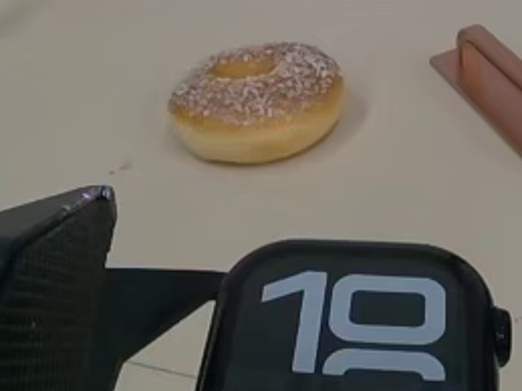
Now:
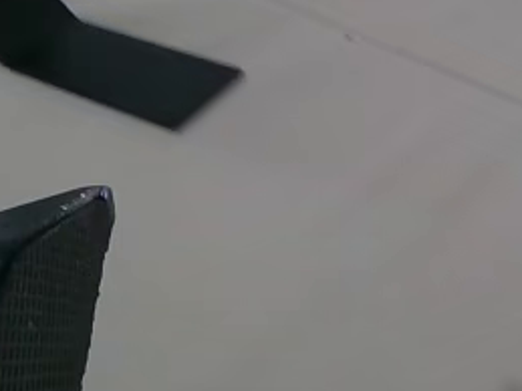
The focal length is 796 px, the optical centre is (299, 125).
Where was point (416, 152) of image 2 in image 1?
out of view
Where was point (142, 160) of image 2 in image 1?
out of view
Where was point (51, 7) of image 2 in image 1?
out of view
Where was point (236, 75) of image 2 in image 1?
out of view
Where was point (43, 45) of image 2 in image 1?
out of view
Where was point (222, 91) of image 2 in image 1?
out of view
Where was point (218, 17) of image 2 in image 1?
out of view
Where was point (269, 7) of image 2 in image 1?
out of view
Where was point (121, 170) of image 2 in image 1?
out of view
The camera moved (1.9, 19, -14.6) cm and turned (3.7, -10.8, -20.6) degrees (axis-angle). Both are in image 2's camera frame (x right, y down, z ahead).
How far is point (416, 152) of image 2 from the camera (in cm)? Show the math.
In image 1: out of view, so can't triangulate
Depth ≈ 31.7 cm
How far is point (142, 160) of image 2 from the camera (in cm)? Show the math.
In image 1: out of view, so can't triangulate
Depth ≈ 30.1 cm
